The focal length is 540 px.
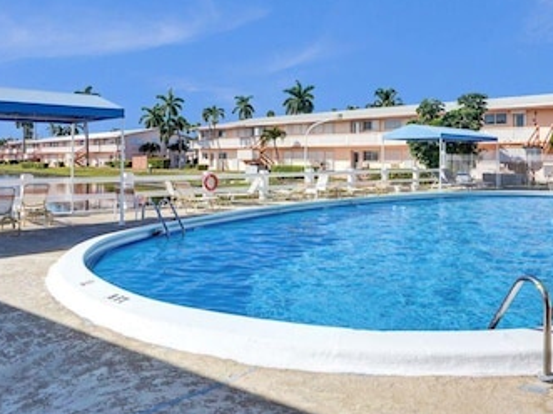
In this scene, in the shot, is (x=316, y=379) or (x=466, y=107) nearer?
(x=316, y=379)

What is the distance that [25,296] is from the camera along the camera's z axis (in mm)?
6166

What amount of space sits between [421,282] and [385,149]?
1461 inches

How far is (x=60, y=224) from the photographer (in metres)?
12.4

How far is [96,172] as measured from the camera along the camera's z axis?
181 feet

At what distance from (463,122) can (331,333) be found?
3509 cm

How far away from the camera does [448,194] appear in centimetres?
2255

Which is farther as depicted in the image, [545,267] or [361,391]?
[545,267]

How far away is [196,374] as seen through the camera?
13.2 feet

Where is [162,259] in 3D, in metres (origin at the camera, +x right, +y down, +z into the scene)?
(-2.06, 0.93, 10.00)

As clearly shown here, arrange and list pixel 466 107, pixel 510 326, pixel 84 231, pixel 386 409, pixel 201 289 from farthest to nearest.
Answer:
pixel 466 107, pixel 84 231, pixel 201 289, pixel 510 326, pixel 386 409

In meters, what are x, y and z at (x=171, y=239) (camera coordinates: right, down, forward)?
(-2.24, 0.67, 11.73)

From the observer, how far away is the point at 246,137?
60566 millimetres

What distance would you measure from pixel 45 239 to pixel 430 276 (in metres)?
6.96

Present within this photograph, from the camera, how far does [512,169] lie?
31.8 m

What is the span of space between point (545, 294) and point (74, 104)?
10.7 m

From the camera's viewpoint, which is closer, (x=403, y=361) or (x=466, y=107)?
(x=403, y=361)

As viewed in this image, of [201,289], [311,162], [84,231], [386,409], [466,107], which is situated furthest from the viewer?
[311,162]

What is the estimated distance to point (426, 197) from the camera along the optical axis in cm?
2184

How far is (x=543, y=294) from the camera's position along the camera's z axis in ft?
12.6

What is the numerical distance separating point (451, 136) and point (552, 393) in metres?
21.2

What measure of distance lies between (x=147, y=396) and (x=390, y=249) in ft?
27.6

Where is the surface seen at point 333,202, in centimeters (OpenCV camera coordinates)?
(191, -17, 1809)
